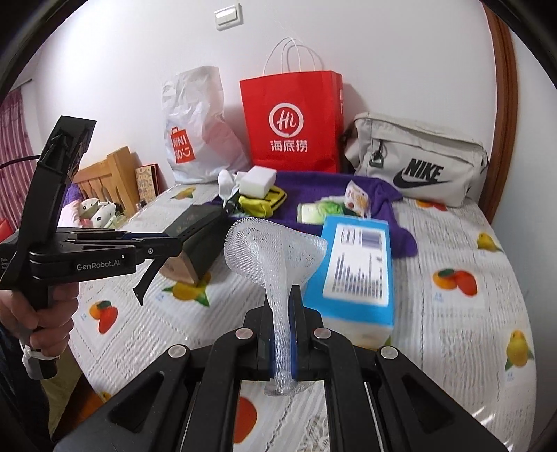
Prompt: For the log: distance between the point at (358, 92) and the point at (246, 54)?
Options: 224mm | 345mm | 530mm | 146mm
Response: 345mm

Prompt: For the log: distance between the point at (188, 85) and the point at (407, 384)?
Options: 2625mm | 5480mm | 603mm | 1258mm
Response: 603mm

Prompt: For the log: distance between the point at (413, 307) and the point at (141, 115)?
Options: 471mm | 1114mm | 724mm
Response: 1114mm

